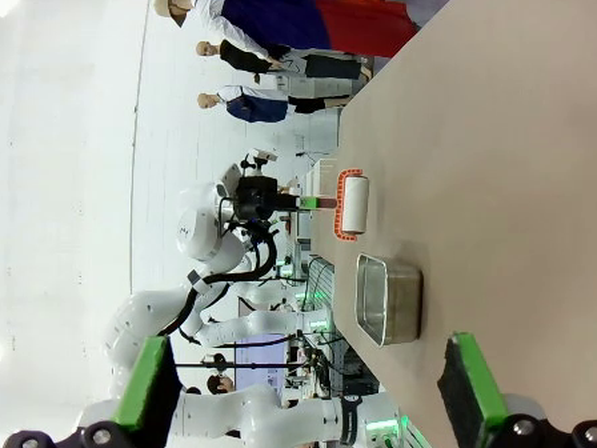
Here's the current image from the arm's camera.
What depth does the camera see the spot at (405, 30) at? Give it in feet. ~7.9 ft
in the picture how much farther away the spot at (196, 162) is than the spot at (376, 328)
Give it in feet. ~12.6 ft
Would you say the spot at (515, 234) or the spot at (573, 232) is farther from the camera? the spot at (515, 234)
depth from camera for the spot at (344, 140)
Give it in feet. ~4.1 ft
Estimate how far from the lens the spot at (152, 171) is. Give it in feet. ~14.7 ft
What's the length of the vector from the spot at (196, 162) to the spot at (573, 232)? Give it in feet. ~14.7 ft
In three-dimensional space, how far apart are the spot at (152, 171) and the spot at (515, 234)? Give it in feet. ~14.4 ft
